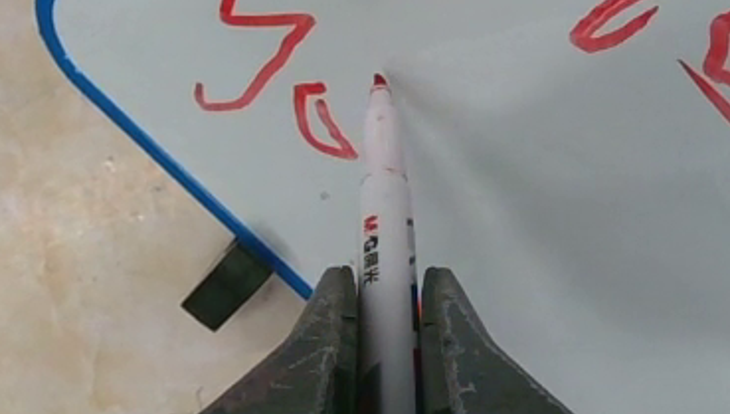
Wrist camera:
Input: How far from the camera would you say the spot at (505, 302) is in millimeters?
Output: 208 millimeters
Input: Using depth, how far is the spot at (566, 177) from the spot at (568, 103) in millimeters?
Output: 18 millimeters
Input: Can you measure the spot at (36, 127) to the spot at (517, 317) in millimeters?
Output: 161 millimeters
